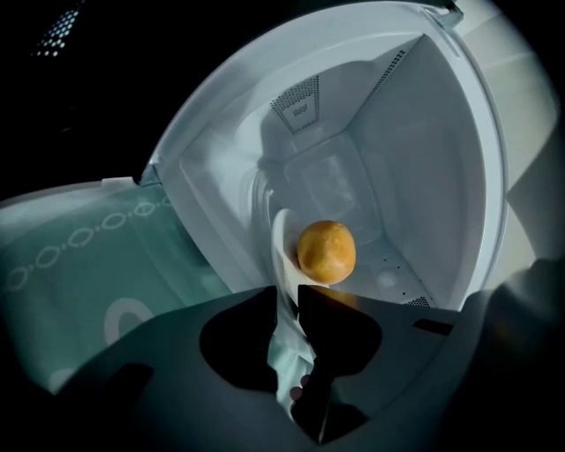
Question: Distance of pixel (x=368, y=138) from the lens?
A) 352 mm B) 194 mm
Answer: B) 194 mm

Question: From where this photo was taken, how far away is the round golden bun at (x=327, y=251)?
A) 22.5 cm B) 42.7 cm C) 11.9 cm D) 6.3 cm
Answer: C) 11.9 cm

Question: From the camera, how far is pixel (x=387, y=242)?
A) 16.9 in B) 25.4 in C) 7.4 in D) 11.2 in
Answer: D) 11.2 in

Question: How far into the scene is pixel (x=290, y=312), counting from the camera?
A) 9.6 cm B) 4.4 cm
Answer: A) 9.6 cm

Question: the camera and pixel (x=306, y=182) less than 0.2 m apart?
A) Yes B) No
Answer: B) No

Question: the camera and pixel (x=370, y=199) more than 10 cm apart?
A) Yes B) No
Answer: A) Yes

